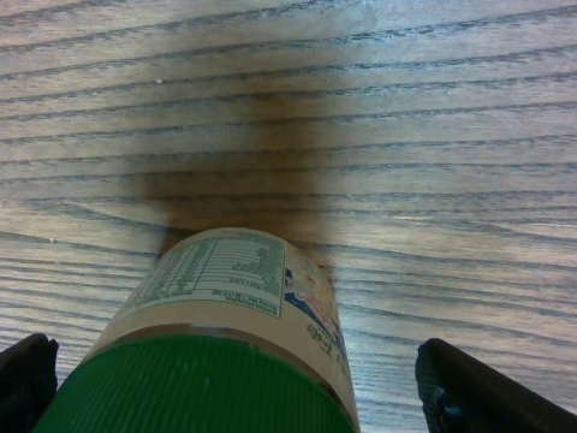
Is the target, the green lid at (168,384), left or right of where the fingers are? Left for the green lid at (168,384).
